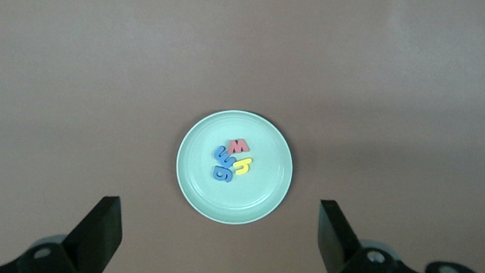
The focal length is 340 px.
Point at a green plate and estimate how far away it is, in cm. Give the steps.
Position in the image: (240, 200)
Endpoints: (177, 167), (292, 167)
Span in the image = 292 - 177 = 115 px
Real span ≈ 20.0 cm
Depth = focal length * real span / span in the image = 340 * 20.0 / 115 = 59.1 cm
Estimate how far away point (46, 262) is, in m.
0.100
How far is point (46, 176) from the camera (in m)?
0.609
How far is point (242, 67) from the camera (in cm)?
59.3
